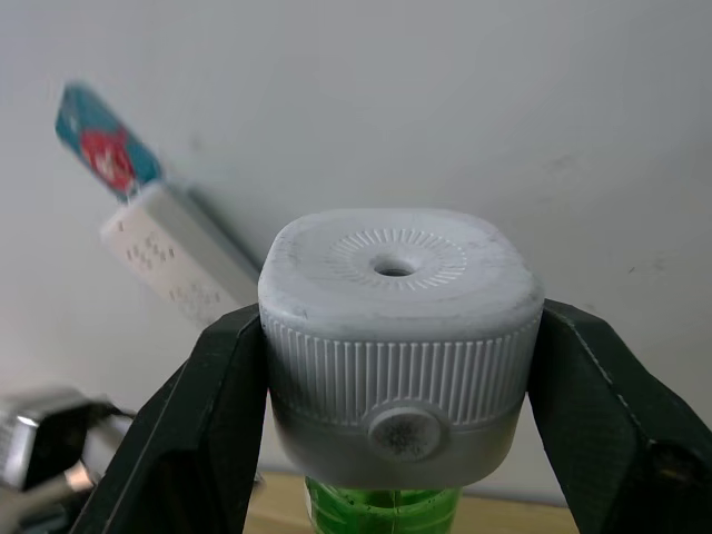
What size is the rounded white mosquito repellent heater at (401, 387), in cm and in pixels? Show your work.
Physical size ≈ 6.5 cm
Opposite edges: (401, 210), (401, 488)
Apparent size = 488 - 210 = 278 px
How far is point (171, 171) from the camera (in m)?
0.29
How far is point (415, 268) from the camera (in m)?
0.09
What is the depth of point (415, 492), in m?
0.09
